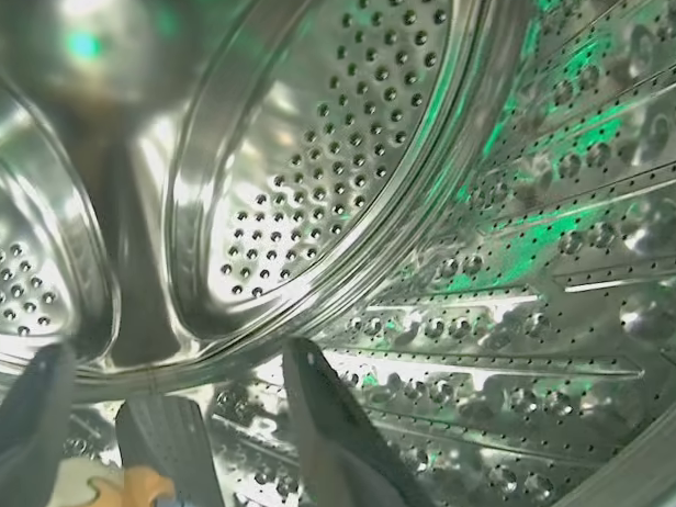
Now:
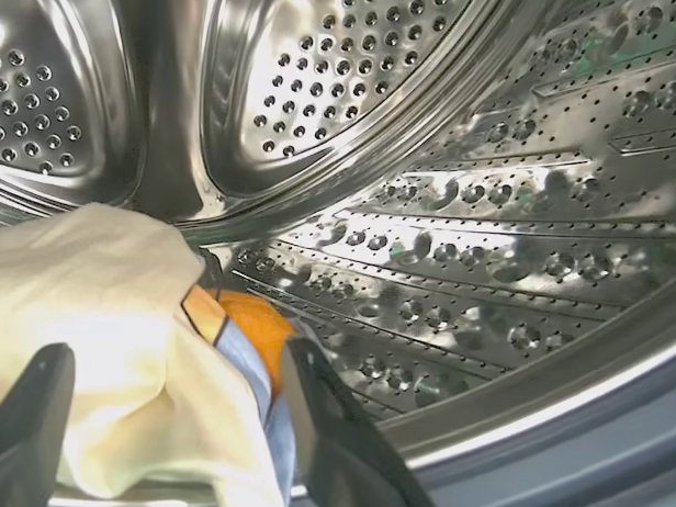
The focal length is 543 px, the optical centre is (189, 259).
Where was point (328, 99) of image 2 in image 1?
[288, 243]
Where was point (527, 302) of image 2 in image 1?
[499, 441]
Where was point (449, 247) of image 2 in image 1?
[418, 383]
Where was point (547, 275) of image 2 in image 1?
[514, 412]
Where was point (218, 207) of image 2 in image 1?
[194, 350]
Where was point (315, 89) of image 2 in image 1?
[274, 236]
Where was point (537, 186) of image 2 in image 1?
[492, 321]
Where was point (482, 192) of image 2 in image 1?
[442, 327]
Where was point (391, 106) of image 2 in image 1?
[346, 246]
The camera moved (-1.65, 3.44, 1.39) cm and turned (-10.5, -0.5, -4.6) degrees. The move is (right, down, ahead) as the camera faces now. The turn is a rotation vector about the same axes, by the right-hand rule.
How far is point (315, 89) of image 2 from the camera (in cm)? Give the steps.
Same point in image 1: (274, 236)
Lens distortion: small
With the camera's turn undone = (274, 236) rotated by (10.5, 0.5, 4.6) degrees = (287, 142)
Disparity in y = 142 - 89 = 53 px
Pixels from centre = 142 - 259 = -117 px
Depth = (focal length * move down - pixels from centre * move ahead) / disparity = (543 * 3.44 - (-117) * 1.39) / 53 = (1867.92 - (-162.63)) / 53 = 2030.55 / 53 = 38.3 cm
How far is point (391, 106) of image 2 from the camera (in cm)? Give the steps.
Same point in image 1: (346, 246)
Lens distortion: small
With the camera's turn undone = (346, 246) rotated by (10.5, 0.5, 4.6) degrees = (359, 158)
Disparity in y = 158 - 106 = 52 px
Pixels from centre = 158 - 259 = -101 px
Depth = (focal length * move down - pixels from centre * move ahead) / disparity = (543 * 3.44 - (-101) * 1.39) / 52 = (1867.92 - (-140.39)) / 52 = 2008.31 / 52 = 38.6 cm
